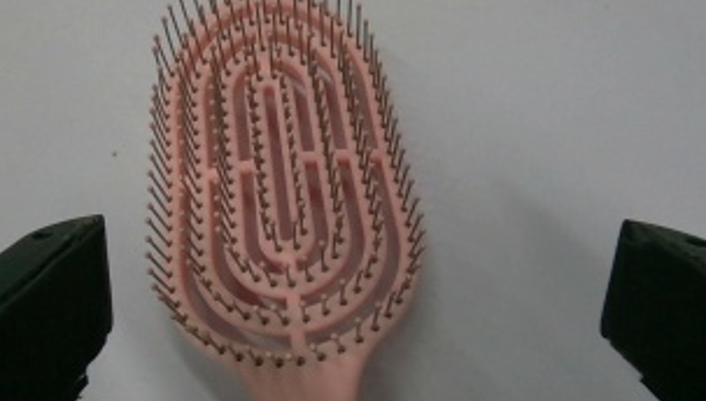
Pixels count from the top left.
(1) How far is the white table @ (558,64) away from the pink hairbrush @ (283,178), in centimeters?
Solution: Roughly 10.2 cm
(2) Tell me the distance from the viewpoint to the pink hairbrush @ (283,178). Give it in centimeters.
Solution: Roughly 14.4 cm
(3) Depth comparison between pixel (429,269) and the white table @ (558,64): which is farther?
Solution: The white table @ (558,64)
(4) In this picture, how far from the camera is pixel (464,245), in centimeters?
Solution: Roughly 14.8 cm
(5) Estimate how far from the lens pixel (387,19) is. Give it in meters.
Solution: Roughly 0.181 m
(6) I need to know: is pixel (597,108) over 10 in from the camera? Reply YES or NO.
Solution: NO
